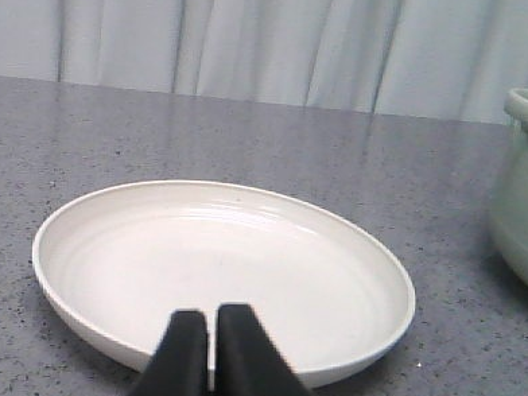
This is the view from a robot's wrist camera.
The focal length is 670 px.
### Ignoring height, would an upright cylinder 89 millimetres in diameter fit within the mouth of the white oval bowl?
yep

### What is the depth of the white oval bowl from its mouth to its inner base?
about 21 millimetres

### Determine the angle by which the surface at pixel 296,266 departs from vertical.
about 83 deg

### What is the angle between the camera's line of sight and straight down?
about 68 deg

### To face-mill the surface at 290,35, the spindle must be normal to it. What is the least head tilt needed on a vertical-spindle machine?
about 87 deg

